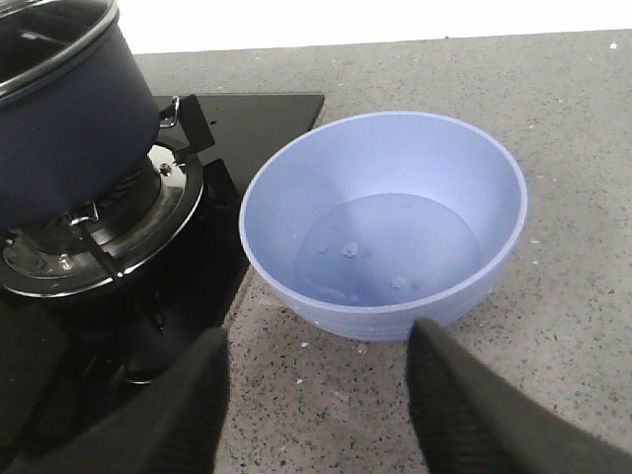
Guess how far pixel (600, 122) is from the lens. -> 36.9 cm, roughly.
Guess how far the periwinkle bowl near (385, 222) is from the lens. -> 31.5 cm, roughly.
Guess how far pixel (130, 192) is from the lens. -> 35.5 cm, roughly.
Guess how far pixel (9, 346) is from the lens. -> 31.7 cm, roughly.
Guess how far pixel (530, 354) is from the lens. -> 25.6 cm, roughly.
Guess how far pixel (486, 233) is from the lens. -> 28.1 cm, roughly.
